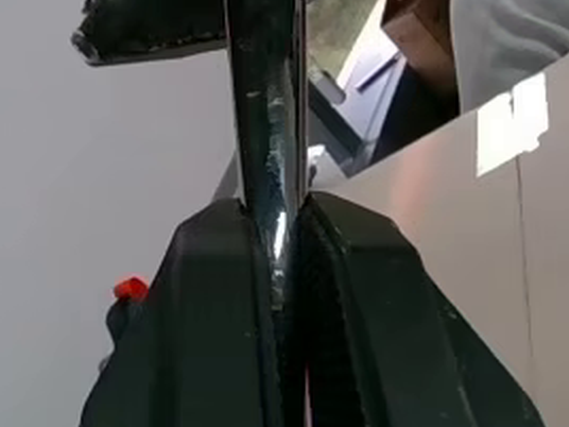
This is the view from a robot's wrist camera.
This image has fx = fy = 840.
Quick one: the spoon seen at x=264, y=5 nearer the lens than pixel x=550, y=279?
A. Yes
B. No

A

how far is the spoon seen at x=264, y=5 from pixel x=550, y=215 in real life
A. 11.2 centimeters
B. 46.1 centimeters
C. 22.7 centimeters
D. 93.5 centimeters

B

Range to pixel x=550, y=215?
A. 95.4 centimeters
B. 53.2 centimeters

B

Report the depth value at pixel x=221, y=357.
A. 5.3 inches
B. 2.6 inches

B

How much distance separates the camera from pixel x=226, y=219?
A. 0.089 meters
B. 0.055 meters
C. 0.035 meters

A

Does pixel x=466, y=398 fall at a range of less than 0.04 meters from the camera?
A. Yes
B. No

B

